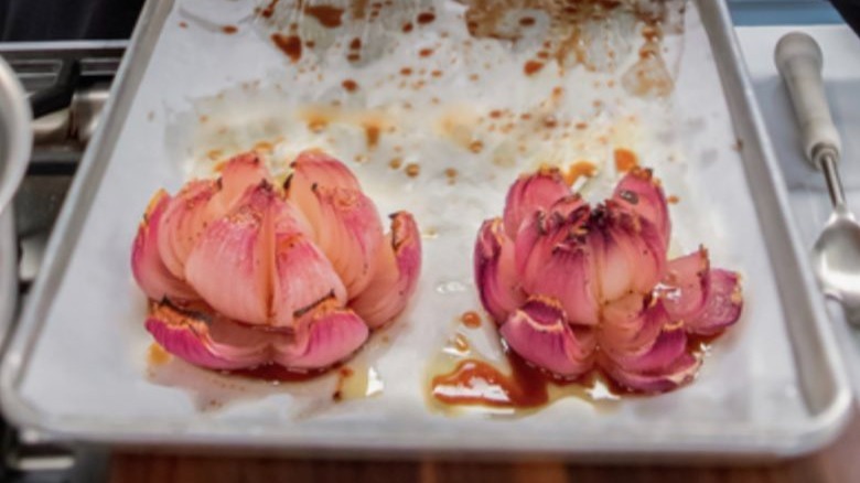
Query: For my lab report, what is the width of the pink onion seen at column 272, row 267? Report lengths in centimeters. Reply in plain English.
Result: To fit around the pink onion seen at column 272, row 267, the fingers should spread 12.3 centimetres.
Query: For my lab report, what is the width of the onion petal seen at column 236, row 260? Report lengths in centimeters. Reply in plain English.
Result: To fit around the onion petal seen at column 236, row 260, the fingers should spread 3.4 centimetres.
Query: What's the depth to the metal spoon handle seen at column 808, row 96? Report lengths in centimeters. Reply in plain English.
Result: As far as I can tell, the metal spoon handle seen at column 808, row 96 is 77.4 centimetres from the camera.
